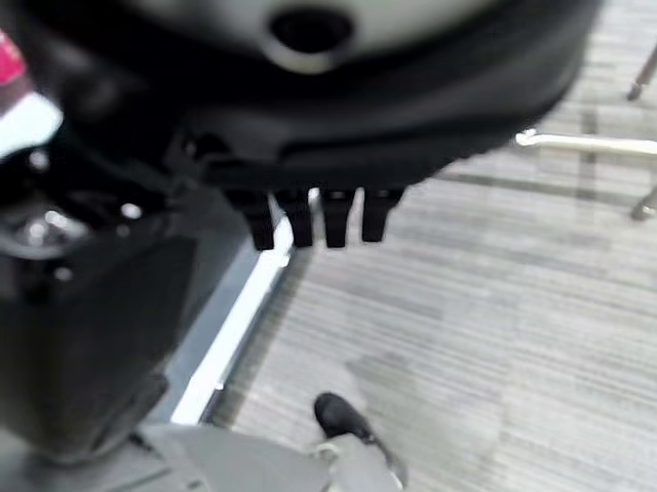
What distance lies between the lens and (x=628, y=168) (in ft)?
2.177

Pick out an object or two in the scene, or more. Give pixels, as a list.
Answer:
- floor (513, 338)

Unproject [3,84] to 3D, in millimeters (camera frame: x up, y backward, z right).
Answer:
(184, -320, -344)

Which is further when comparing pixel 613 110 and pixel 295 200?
pixel 613 110

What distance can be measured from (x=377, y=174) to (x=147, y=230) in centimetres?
4.7

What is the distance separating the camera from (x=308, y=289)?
713mm

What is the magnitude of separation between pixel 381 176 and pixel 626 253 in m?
0.764

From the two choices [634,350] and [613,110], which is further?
[613,110]

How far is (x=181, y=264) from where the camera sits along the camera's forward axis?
7.3cm

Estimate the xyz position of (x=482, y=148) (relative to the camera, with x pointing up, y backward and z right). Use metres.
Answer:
(0.022, -0.061, 0.031)

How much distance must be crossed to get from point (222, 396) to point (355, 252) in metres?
0.422

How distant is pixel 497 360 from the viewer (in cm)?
54.8

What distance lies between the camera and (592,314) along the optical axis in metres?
0.548

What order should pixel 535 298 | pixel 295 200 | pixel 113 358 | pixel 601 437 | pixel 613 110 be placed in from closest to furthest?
pixel 113 358, pixel 295 200, pixel 601 437, pixel 535 298, pixel 613 110

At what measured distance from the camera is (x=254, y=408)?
0.603m

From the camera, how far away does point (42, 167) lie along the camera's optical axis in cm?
5.2

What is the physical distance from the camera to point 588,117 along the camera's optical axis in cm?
75.3

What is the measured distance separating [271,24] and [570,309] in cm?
69.7
